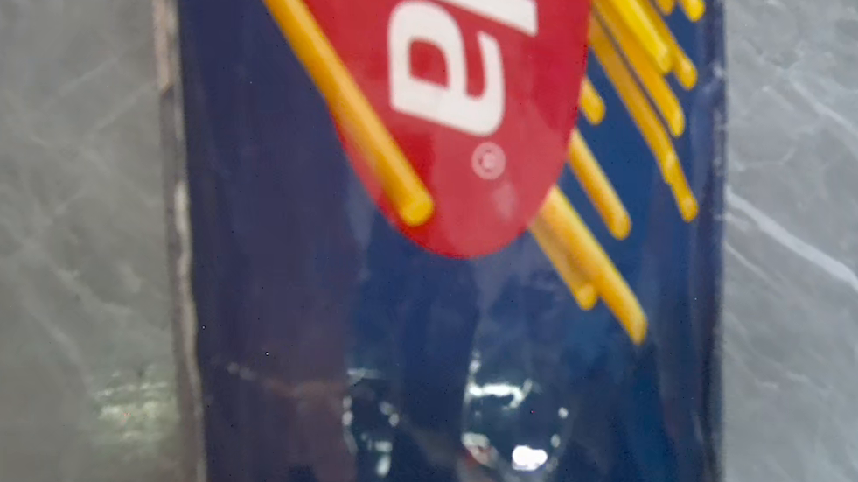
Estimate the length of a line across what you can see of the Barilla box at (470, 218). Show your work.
Real size ≈ 6.4 cm
Edge pixels: (174, 220), (720, 217)
Size in the image = √((720 − 174)² + (220 − 217)²) = 546 px
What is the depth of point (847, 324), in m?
0.116
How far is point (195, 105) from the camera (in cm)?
6.2
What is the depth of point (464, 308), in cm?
6.0
